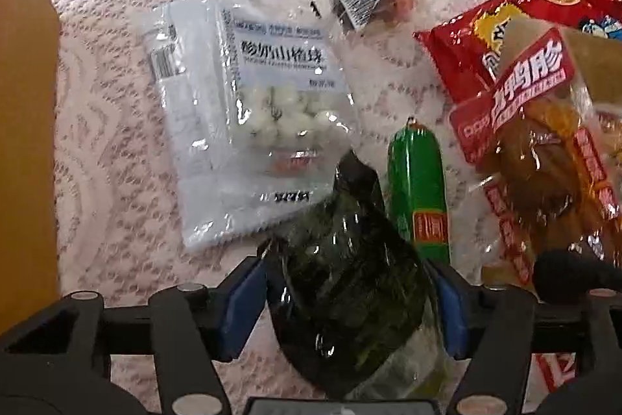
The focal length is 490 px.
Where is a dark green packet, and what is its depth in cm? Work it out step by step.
Location: (351, 299)
Edge pixels: (275, 332), (419, 261)
Apparent span = √((419 − 275)² + (332 − 261)²) = 161 px
Actual span ≈ 5.1 cm
Depth = focal length × actual span ÷ apparent span = 490 × 5.1 ÷ 161 = 15.5 cm
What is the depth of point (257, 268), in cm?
13.2
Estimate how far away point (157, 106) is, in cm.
22.6
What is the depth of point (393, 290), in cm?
14.6
